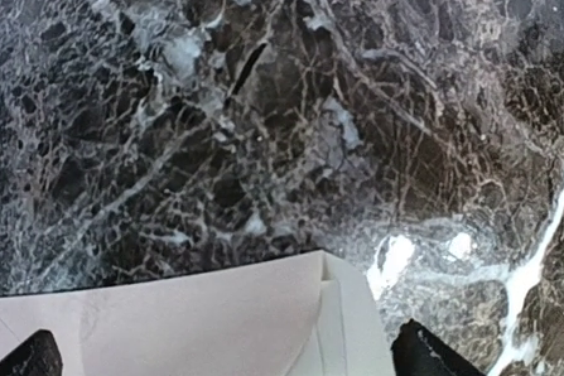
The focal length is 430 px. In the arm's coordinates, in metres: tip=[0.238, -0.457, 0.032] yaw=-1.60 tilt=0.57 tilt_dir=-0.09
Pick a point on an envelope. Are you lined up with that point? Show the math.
Envelope: pixel (273, 343)
Spot straight below the gripper: (226, 332)
Offset right in the picture ≈ 0.012 m
Offset up in the picture ≈ -0.004 m
Picture right, in the arm's axes = (cos(yaw), sin(yaw)) = (cos(-1.60), sin(-1.60)) = (-0.029, -1.000)
Picture up, in the arm's axes = (-sin(yaw), cos(yaw)) = (1.000, -0.029)
Move = offset right × picture right + offset up × picture up = 0.012 × (-0.029, -1.000) + (-0.004) × (1.000, -0.029) = (-0.004, -0.012) m
New position = tip + move = (0.238, -0.457) + (-0.004, -0.012) = (0.234, -0.469) m
Distance to move = √((-0.004)² + (-0.012)²) = 0.013 m
Lined up (within 0.02 m)? 0.013 < 0.02, so yes
